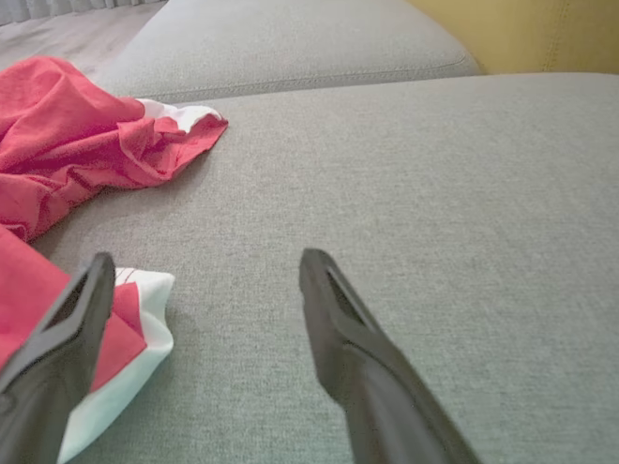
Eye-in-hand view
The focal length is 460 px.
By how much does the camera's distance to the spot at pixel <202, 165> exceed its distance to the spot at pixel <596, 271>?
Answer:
Looks like 6.9 centimetres.
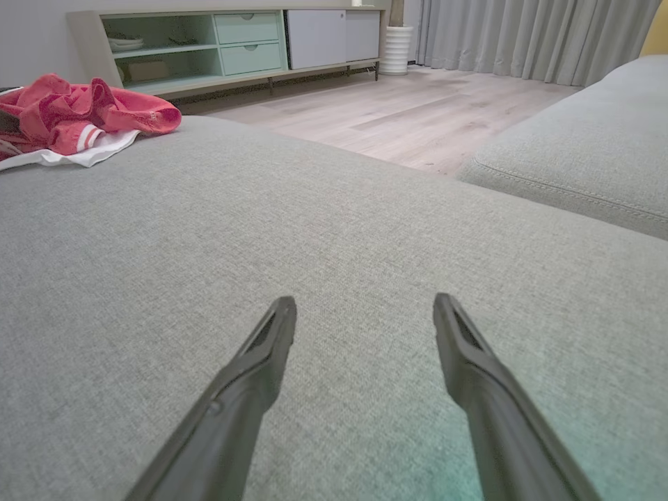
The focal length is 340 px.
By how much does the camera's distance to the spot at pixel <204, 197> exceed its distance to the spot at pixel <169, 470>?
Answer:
Looks like 19.8 centimetres.
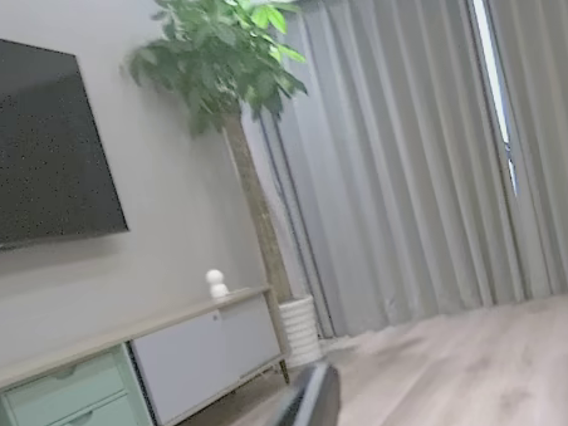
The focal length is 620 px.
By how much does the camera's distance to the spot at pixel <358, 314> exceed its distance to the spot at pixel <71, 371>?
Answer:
Looks like 192.6 centimetres.
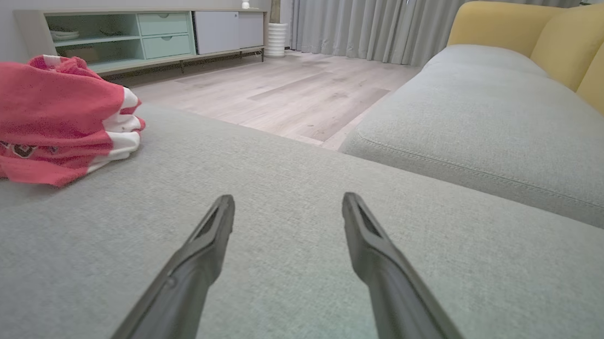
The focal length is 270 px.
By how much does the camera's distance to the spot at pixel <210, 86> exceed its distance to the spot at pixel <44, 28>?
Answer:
Looks like 67.6 centimetres.
